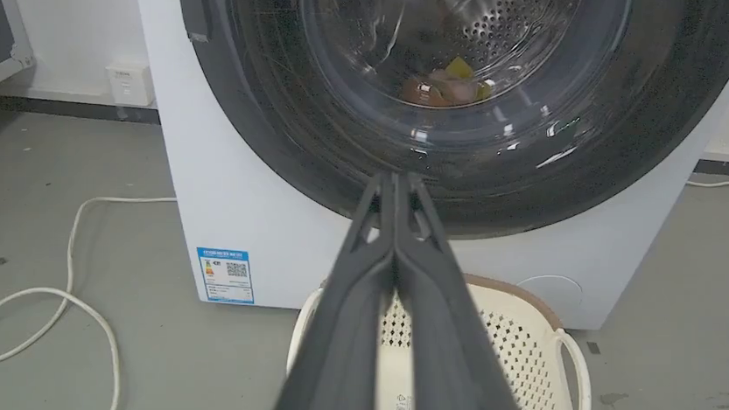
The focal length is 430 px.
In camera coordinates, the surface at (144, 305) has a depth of 27.5 inches.
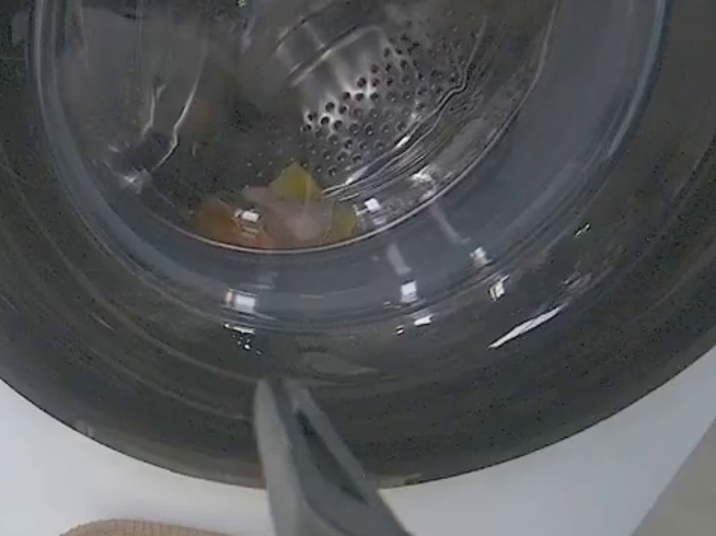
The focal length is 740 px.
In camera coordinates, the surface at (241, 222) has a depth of 18.5 inches.
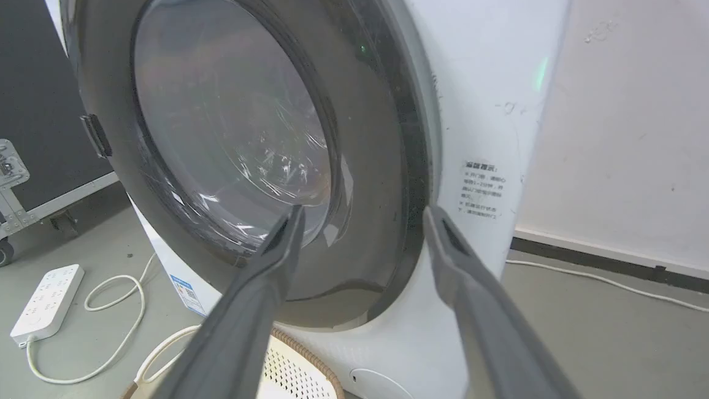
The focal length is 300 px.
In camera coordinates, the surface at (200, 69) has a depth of 13.7 inches.
